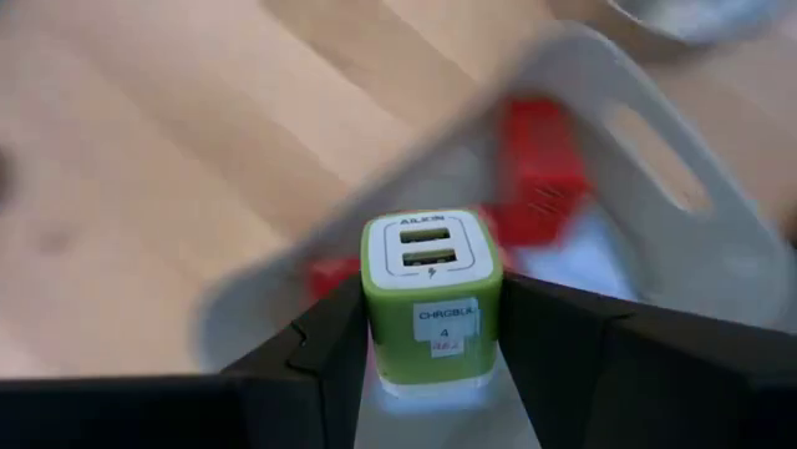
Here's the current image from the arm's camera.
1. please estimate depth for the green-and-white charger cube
9 centimetres
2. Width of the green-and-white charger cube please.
3 centimetres
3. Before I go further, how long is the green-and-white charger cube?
5 centimetres
